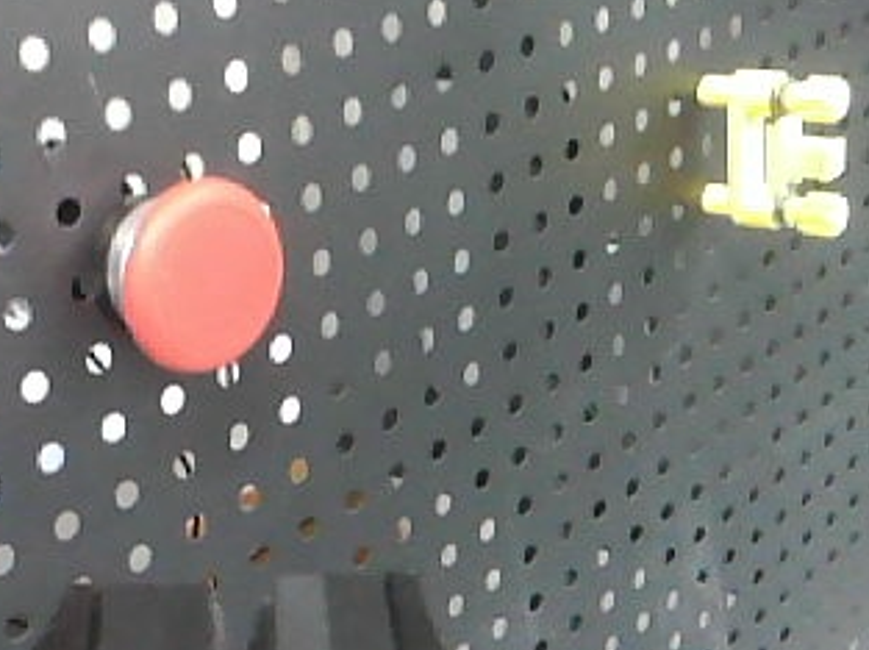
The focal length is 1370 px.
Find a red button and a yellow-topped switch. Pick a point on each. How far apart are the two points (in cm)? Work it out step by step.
Red button: pixel (198, 251), depth ≈ 26.8 cm
Yellow-topped switch: pixel (778, 162), depth ≈ 38.0 cm
Difference in the image plane ≈ 16.0 cm
Depth difference = 38.0 − 26.8 = 11.2 cm
Straight-line distance = √(difference in the image plane² + depth difference²) = √(16.0² + 11.2²) = 19.5 cm
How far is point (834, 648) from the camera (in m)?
0.514
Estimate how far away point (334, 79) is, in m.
0.315
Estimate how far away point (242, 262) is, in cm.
27.5
